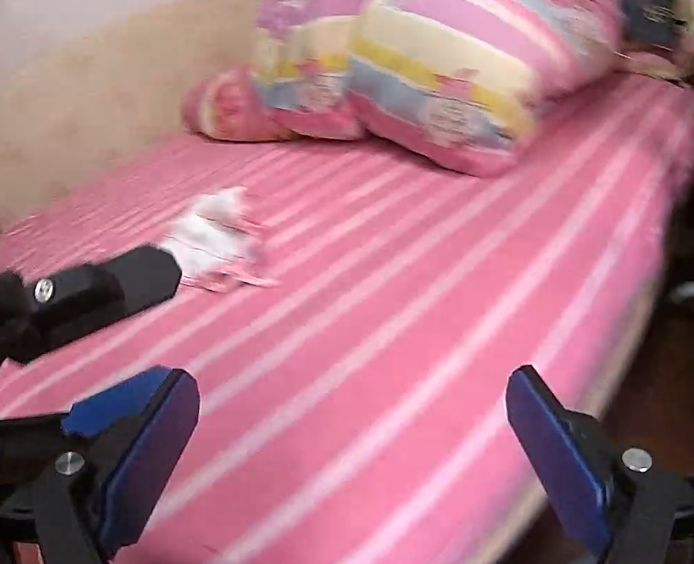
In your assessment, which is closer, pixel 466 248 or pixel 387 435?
pixel 387 435

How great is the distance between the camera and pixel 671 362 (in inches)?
29.97

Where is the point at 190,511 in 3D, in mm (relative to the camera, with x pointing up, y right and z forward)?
(-182, -123, 289)

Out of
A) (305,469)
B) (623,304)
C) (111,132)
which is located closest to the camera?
(305,469)

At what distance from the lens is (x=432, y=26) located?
554mm

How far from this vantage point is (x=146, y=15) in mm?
1436

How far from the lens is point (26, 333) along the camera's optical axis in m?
0.087

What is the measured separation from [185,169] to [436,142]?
681mm

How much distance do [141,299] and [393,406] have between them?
0.276 meters

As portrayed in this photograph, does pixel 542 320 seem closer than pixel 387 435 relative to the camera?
No

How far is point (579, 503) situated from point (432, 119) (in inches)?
23.68

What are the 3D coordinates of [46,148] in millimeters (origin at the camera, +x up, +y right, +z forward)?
(522, -1221, 1372)

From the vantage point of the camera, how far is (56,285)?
3.57 inches

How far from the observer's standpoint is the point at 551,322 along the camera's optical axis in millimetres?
409

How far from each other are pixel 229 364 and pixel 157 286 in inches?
12.59

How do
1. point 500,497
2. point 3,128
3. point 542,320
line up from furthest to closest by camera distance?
point 3,128 → point 542,320 → point 500,497

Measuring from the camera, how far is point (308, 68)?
694 mm

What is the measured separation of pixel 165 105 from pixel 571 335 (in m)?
1.815

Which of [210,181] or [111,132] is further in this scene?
[111,132]

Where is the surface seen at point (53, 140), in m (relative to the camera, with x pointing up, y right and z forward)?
(0.555, -1.195, 1.381)

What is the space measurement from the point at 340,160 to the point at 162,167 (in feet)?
2.026

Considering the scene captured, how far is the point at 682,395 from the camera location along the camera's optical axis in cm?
69.0

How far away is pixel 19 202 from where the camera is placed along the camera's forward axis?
136.5cm
